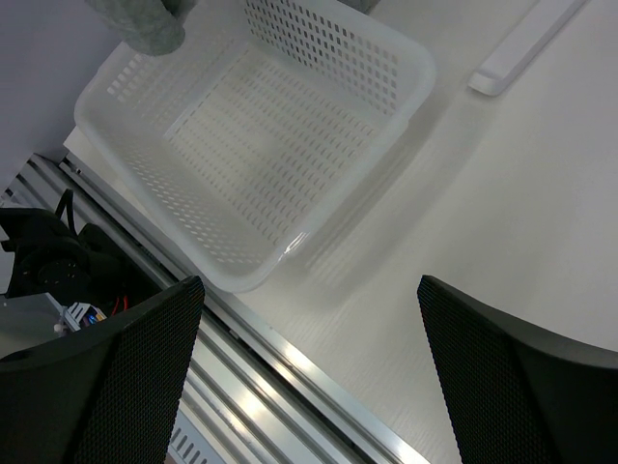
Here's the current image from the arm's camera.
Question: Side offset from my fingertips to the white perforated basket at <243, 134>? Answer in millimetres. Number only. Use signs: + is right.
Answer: -84

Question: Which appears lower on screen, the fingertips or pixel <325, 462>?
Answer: pixel <325, 462>

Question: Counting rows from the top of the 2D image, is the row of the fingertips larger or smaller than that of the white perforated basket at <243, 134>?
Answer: larger

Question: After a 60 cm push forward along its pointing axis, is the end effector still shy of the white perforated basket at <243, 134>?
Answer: no

